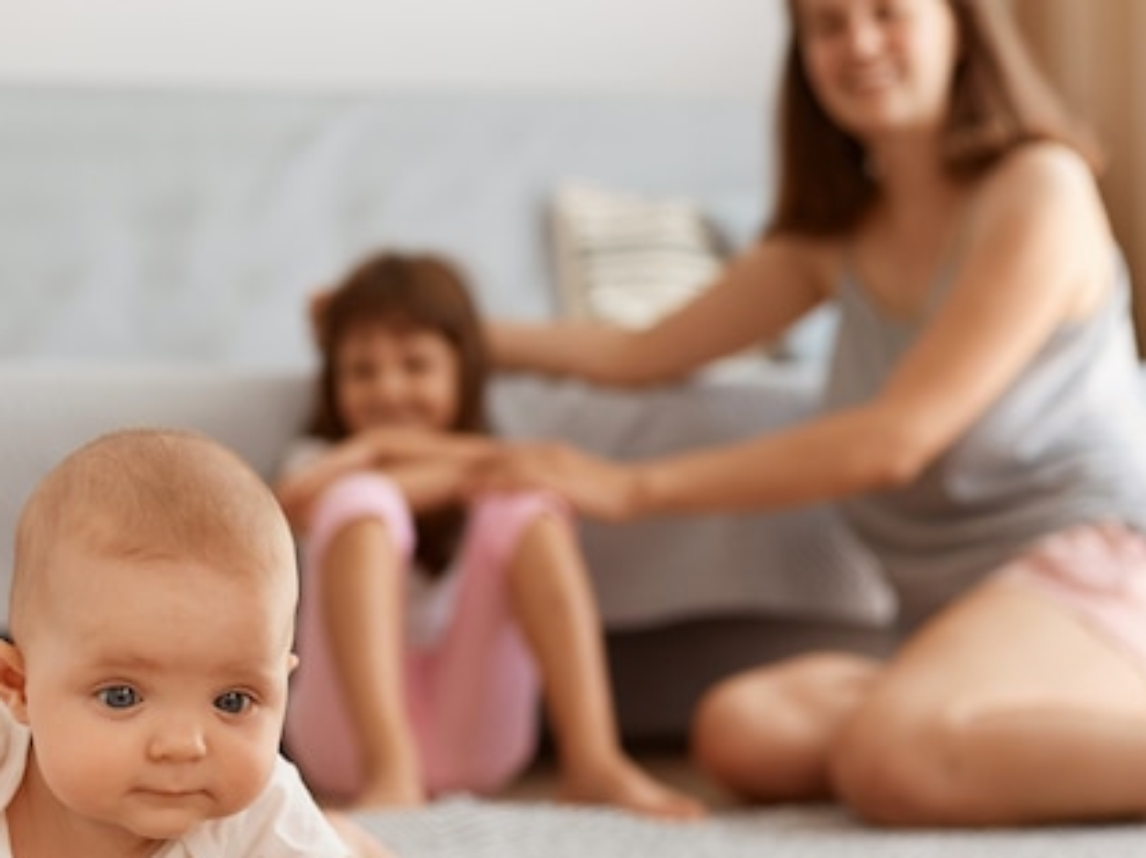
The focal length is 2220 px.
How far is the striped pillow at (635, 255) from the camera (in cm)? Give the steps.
Opposite edges: (551, 259), (724, 259)
True size ≈ 24.4 cm
Size in pixels = 724 - 551 = 173 px
Depth = focal length · true size / size in pixels = 2220 · 24.4 / 173 = 313.1 cm
